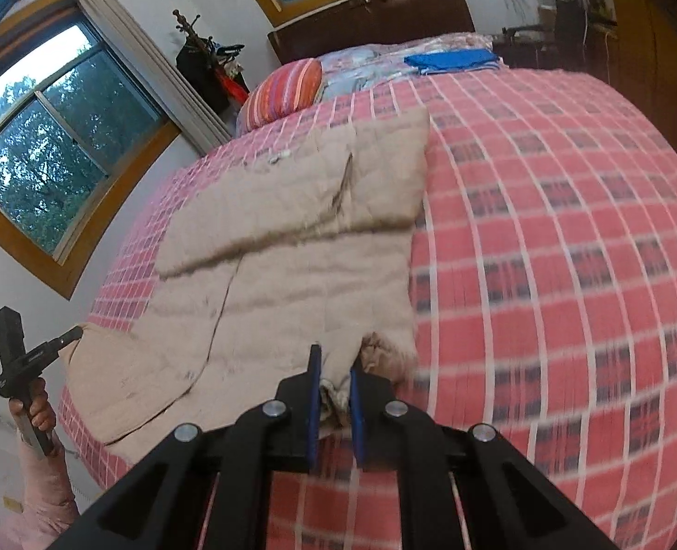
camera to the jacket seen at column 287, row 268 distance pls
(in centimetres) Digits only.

34.5

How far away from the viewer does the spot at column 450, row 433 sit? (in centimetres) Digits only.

6.8

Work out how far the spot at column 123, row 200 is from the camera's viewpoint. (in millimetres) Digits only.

1361

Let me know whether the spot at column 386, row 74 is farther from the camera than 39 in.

Yes.

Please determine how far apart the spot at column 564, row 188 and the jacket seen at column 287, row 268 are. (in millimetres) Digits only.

360

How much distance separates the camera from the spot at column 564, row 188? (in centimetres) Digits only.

24.9

